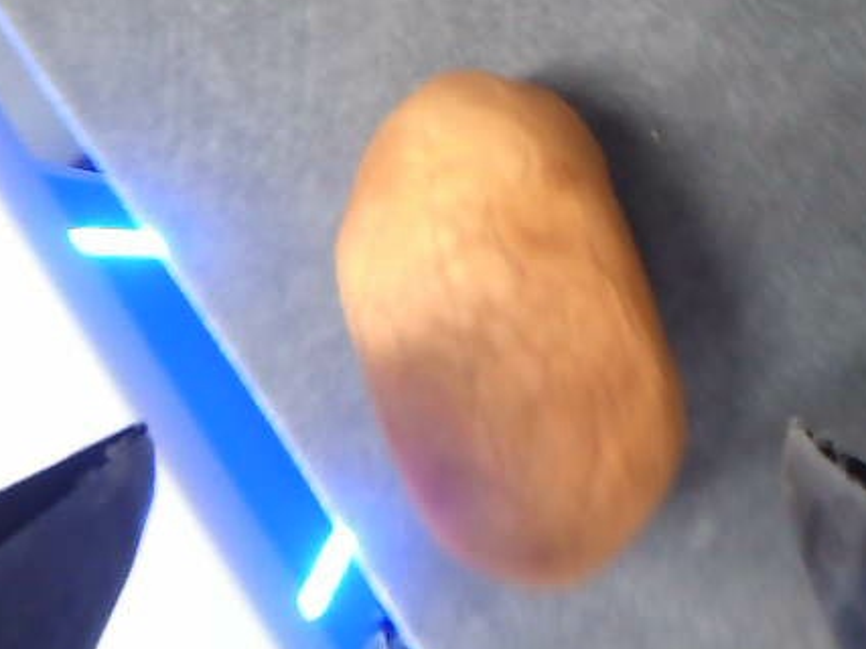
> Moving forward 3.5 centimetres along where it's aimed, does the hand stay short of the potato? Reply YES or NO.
NO
